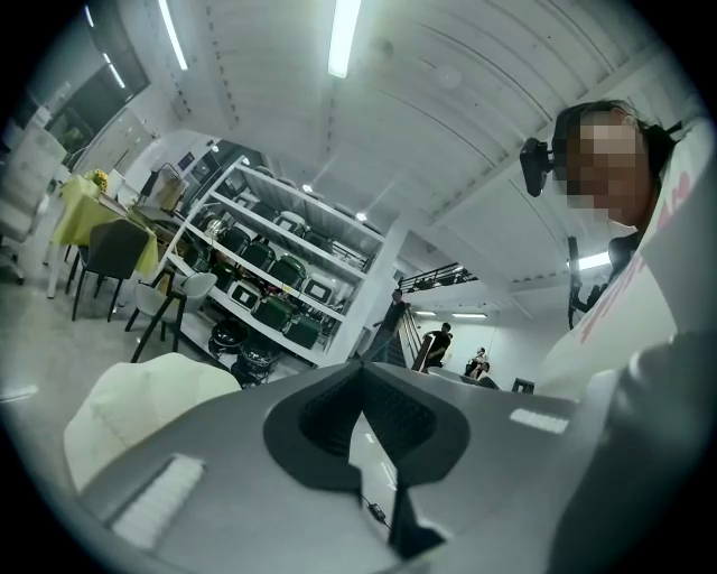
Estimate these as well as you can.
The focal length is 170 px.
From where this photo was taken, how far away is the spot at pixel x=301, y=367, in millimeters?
1813 millimeters
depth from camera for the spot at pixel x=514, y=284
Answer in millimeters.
2522 millimeters
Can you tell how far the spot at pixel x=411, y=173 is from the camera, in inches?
73.3 inches
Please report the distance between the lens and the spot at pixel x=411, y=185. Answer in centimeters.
204.1 centimeters
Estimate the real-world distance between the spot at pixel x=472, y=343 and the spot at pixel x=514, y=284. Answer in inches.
91.8 inches
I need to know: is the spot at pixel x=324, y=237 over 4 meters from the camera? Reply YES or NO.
NO
